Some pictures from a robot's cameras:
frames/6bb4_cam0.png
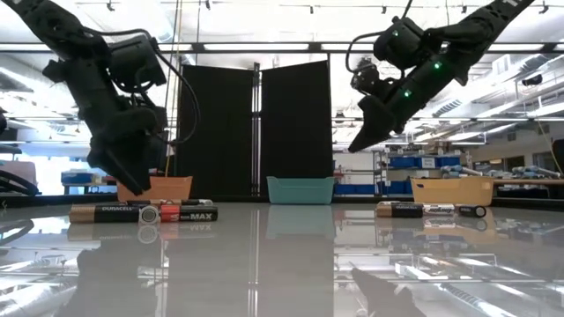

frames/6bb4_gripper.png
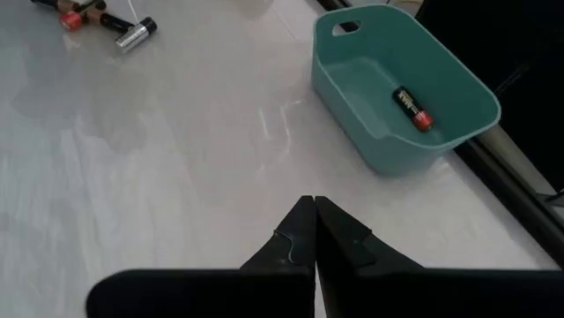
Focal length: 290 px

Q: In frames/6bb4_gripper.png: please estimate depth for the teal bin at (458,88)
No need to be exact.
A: around 24 cm
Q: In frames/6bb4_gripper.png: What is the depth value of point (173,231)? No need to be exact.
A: around 20 cm
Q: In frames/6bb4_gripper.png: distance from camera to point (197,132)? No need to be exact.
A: around 24 cm
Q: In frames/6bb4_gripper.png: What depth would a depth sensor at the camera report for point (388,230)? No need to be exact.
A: around 22 cm
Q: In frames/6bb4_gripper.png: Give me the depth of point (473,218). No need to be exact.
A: around 23 cm
